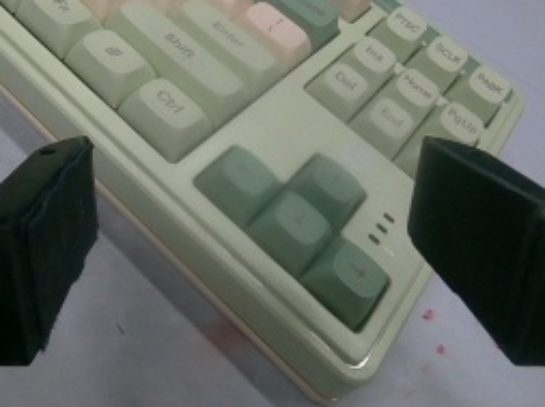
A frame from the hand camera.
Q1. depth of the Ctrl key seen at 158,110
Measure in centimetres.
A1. I'd estimate 13.0 cm.

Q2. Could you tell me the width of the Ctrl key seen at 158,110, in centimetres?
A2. The Ctrl key seen at 158,110: about 2.2 cm.

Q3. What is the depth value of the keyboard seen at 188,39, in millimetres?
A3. The camera is 148 mm from the keyboard seen at 188,39.

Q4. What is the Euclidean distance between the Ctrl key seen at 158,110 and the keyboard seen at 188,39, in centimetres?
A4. I'd say 3.2 cm.

